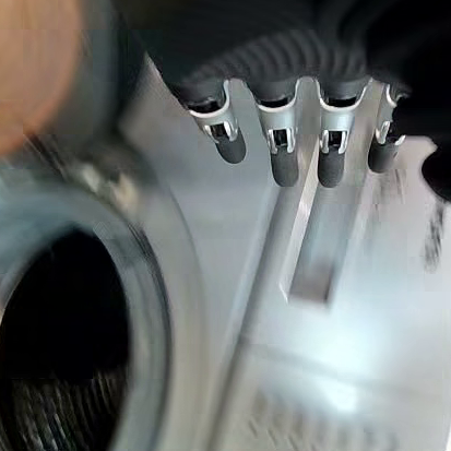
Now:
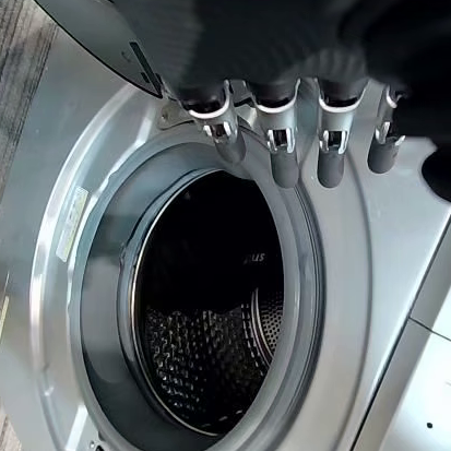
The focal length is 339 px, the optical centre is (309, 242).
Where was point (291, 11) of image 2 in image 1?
on the gripper
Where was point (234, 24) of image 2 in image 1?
on the gripper
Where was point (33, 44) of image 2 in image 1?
out of view
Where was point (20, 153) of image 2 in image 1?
out of view
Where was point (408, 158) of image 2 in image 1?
[232, 187]
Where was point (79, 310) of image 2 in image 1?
out of view
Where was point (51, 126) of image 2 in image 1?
out of view
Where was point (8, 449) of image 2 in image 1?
out of view
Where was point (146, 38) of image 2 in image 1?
on the gripper
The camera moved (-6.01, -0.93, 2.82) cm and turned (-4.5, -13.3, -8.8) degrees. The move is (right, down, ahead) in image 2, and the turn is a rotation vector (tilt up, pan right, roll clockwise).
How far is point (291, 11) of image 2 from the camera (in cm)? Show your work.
In image 1: it moves with the camera, so can't triangulate
Depth by eye: about 6.1 cm
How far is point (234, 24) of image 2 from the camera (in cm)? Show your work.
In image 1: it moves with the camera, so can't triangulate
Depth by eye: about 6.8 cm
